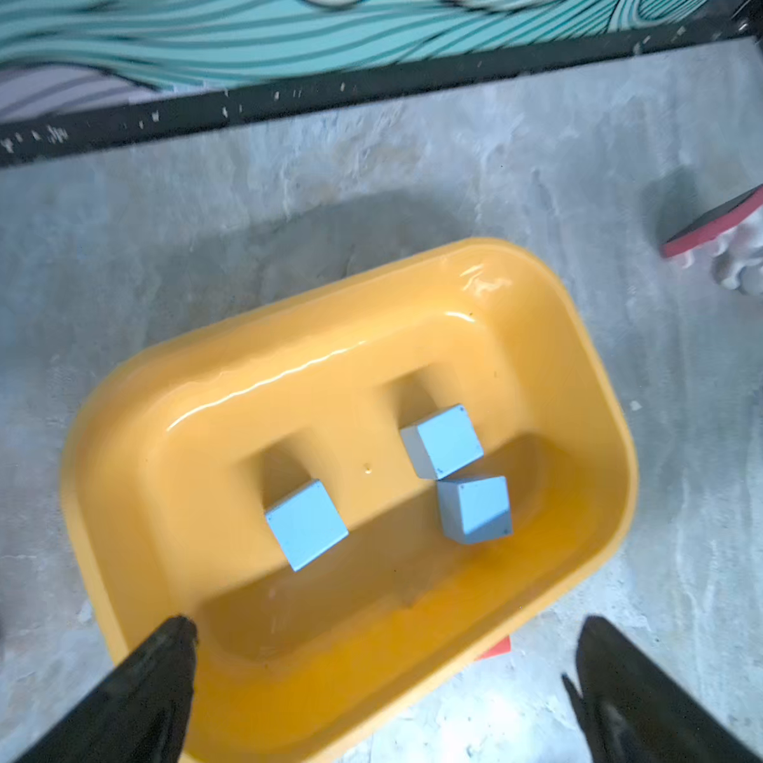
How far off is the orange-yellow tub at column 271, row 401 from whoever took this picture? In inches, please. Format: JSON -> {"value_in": 9.4}
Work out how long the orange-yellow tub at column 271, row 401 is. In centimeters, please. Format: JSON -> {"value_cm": 24.7}
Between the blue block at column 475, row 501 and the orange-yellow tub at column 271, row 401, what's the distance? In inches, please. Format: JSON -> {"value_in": 4.8}
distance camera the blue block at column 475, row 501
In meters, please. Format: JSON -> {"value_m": 0.231}
